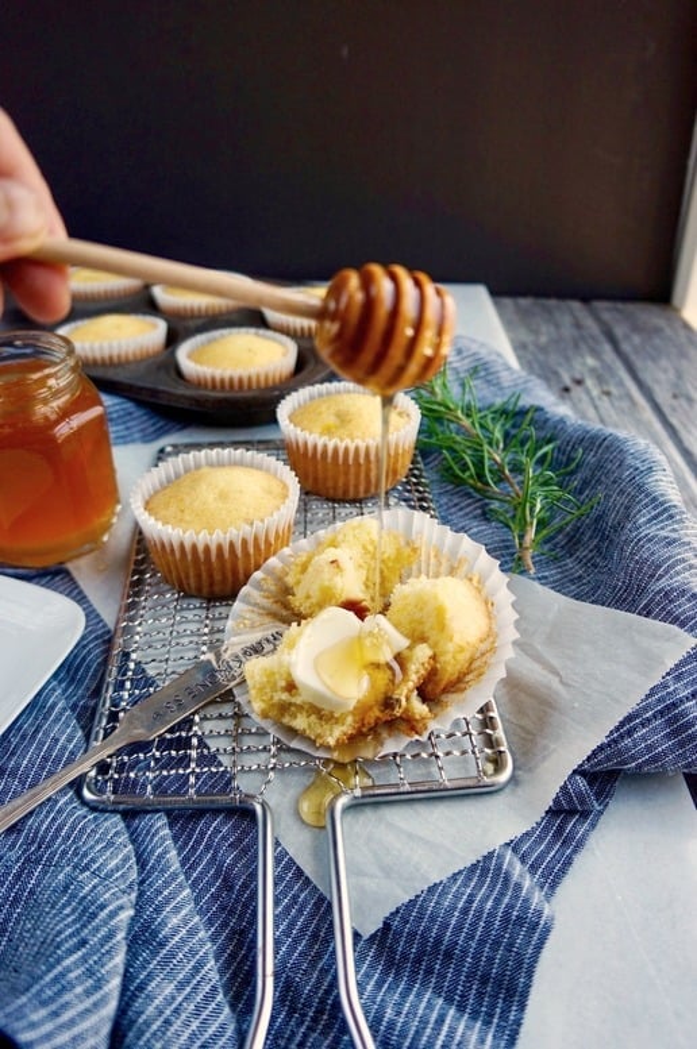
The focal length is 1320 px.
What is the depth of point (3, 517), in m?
0.553
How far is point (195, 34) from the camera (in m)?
0.797
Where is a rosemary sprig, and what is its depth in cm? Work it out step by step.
Position in the image: (501, 463)
Opposite edges: (428, 382), (558, 528)
Apparent size = √((558 − 428)² + (528 − 382)²) = 195 px
True size ≈ 9.2 cm
Distance = focal length × true size / apparent size = 1320 × 9.2 / 195 = 62.3 cm
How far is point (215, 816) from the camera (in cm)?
45.1
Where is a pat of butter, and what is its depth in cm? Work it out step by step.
Position in the image: (341, 656)
Opposite edges: (300, 690), (386, 620)
Apparent size = √((386 − 300)² + (690 − 620)²) = 111 px
True size ≈ 3.9 cm
Distance = focal length × true size / apparent size = 1320 × 3.9 / 111 = 46.4 cm
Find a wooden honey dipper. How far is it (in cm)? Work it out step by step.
Position in the image: (347, 319)
Opposite edges: (43, 242), (449, 343)
Apparent size = √((449 − 43)² + (343 − 242)²) = 418 px
True size ≈ 12.9 cm
Distance = focal length × true size / apparent size = 1320 × 12.9 / 418 = 40.7 cm
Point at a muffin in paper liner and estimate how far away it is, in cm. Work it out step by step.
Position in the image: (428, 563)
Opposite edges: (228, 636), (512, 604)
Apparent size = √((512 − 228)² + (636 − 604)²) = 286 px
True size ≈ 11.2 cm
Distance = focal length × true size / apparent size = 1320 × 11.2 / 286 = 51.7 cm
